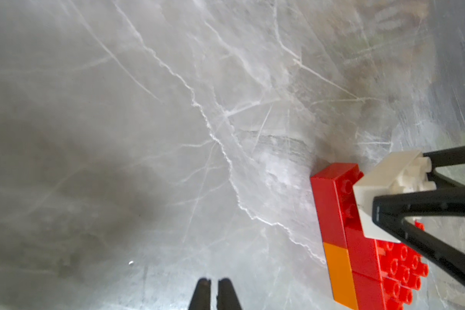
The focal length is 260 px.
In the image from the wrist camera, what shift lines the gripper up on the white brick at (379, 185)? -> 0.096 m to the right / 0.004 m up
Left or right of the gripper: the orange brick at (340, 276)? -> right
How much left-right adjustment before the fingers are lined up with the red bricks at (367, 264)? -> 0.103 m to the right
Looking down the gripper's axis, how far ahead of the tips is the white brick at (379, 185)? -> 0.062 m
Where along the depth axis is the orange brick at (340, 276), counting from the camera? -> 0.190 m
